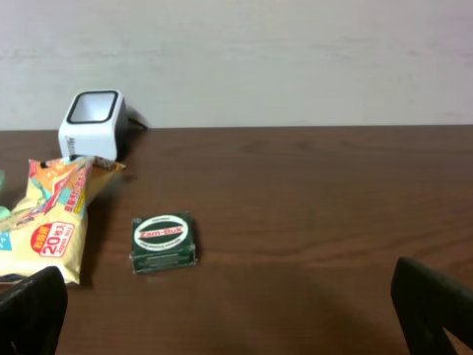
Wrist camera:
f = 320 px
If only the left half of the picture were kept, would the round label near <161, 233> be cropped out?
no
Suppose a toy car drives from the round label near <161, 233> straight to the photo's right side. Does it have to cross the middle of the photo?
yes
